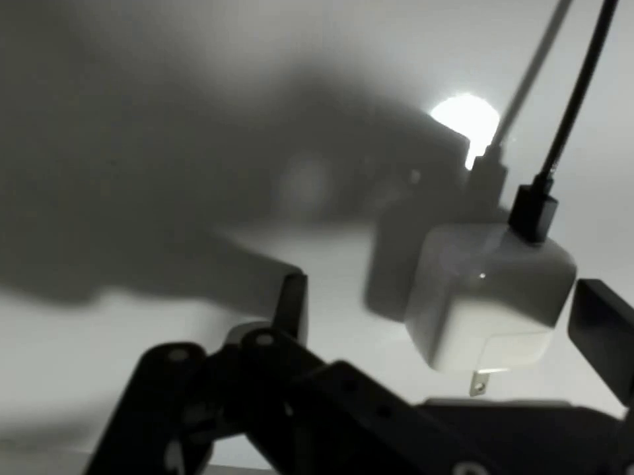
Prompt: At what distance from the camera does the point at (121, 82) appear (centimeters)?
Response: Estimated at 12.5 cm.

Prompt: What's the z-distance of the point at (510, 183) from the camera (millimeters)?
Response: Estimated at 163 mm.

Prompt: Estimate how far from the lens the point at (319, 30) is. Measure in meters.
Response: Approximately 0.128 m.

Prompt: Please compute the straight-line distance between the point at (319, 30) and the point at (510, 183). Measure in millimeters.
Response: I get 83 mm.

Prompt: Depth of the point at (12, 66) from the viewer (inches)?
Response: Somewhere near 4.7 in.

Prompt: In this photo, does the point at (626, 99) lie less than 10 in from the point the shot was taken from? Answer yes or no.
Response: Yes

